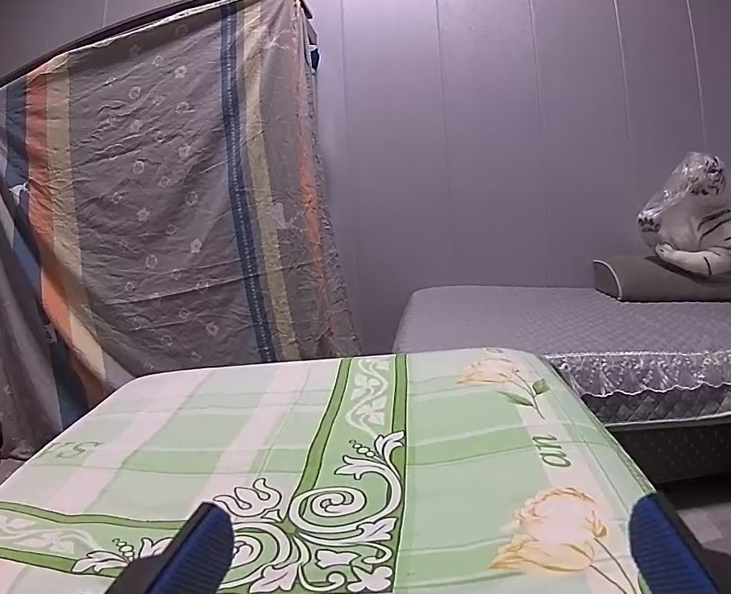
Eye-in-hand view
1. What's the distance to the plush tiger from the camera position? Tell me briefly.
162 centimetres or so.
2. Locate a green floral cloth and estimate the distance from the camera (centimeters).
(349, 462), 46 centimetres
